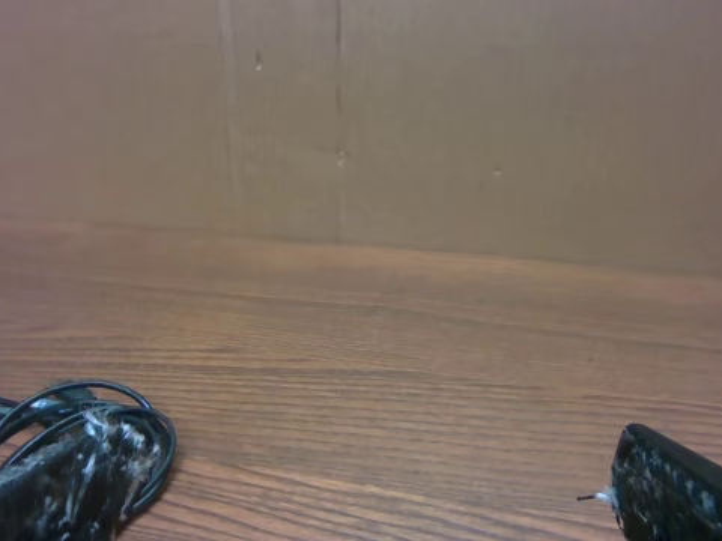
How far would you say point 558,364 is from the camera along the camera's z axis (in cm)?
40.6

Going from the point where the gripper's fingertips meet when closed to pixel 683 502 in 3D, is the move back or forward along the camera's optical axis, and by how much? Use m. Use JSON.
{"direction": "back", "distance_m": 0.020}

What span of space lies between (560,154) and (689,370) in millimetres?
264

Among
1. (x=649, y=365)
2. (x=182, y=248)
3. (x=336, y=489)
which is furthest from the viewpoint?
(x=182, y=248)

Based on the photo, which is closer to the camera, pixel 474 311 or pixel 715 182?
pixel 474 311

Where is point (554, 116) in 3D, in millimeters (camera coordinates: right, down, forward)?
(212, -169, 525)

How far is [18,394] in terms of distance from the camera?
38.8 centimetres

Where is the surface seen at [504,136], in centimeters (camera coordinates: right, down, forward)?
(16.3, -15.2, 54.4)

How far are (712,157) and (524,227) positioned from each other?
0.209 metres

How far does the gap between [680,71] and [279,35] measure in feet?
1.413

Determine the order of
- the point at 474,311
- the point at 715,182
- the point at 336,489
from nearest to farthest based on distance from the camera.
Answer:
the point at 336,489, the point at 474,311, the point at 715,182

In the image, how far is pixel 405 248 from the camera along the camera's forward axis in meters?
0.623

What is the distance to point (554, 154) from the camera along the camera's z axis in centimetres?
54.0

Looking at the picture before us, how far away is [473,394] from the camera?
376 mm

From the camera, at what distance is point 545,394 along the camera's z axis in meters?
0.373

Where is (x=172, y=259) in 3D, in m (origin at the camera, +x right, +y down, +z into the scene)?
(-0.230, -0.014, 0.605)

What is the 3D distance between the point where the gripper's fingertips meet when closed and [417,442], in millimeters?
255

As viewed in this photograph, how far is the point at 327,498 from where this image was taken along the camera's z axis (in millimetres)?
296

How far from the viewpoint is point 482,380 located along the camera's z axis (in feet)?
1.280

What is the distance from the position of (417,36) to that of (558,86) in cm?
16.1

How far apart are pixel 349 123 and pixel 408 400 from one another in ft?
1.130

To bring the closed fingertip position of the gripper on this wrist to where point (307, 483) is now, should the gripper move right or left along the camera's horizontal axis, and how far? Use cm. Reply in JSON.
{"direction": "left", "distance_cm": 3.7}

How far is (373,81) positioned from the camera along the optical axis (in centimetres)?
55.2

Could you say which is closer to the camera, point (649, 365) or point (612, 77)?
point (649, 365)

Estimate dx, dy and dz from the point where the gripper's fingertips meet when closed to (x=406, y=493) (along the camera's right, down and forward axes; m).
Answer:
(0.025, 0.102, 0.203)

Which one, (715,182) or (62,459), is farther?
(715,182)

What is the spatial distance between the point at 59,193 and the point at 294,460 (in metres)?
0.586
